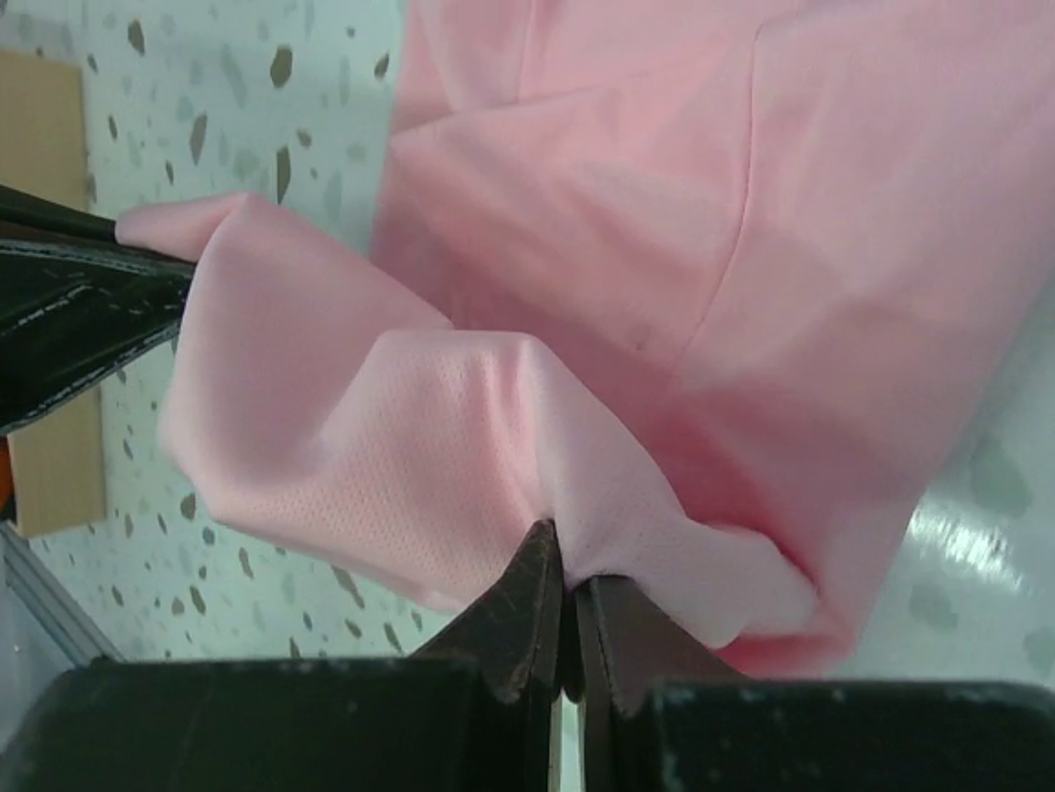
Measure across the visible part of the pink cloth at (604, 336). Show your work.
Real size ~ 20.5 cm
Opposite edges: (183, 336), (1010, 336)
Size in pixels = 1010 - 183 = 827 px
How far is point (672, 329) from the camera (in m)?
0.220
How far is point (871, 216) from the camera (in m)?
0.180
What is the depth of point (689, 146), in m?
0.206
